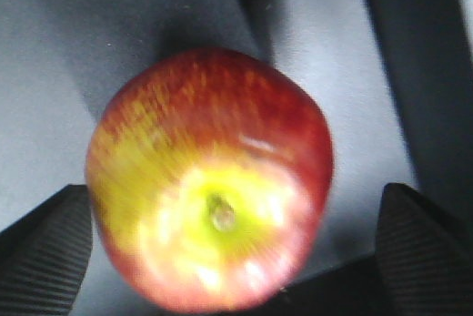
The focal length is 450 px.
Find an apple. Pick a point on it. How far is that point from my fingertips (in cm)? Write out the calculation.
Where the fingertips would meet: at (232, 220), depth ≈ 12.0 cm
Apple: at (209, 170), depth ≈ 11.0 cm
Forward = object depth - fingertip depth = 11.0 - 12.0 = -1.0 cm
Right of the fingertips ≈ -0.6 cm
Down from the fingertips ≈ -1.5 cm
Total distance = √(forward² + right² + down²) = √((-1.0)² + (-0.6)² + (-1.5)²) = 1.9 cm
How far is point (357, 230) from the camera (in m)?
0.22
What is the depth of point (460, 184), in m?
0.16
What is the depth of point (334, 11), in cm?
17.8
